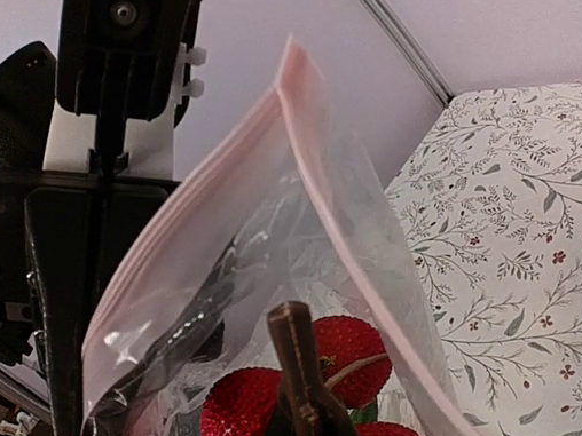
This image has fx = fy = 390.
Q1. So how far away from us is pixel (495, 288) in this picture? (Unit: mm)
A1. Approximately 405 mm.

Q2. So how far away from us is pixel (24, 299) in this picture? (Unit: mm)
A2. Approximately 118 mm.

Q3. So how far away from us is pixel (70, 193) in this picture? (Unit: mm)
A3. Approximately 102 mm.

